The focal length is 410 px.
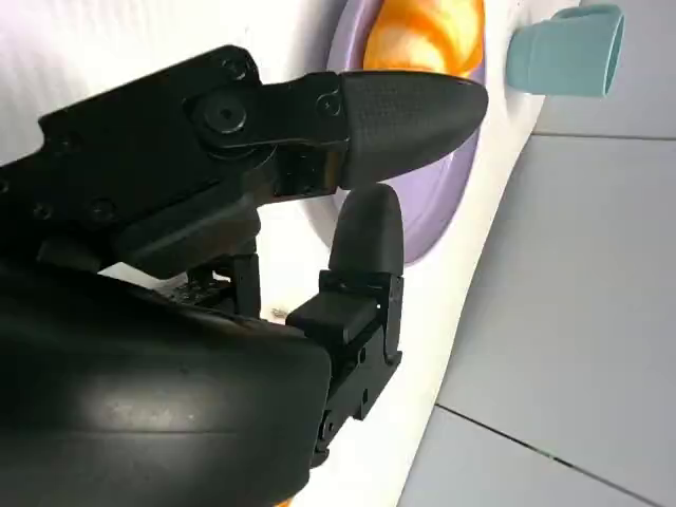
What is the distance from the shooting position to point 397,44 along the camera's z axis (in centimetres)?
19.4

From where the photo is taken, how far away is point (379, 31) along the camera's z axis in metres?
0.191

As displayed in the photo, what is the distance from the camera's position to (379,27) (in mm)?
191

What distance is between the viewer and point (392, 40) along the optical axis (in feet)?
0.631
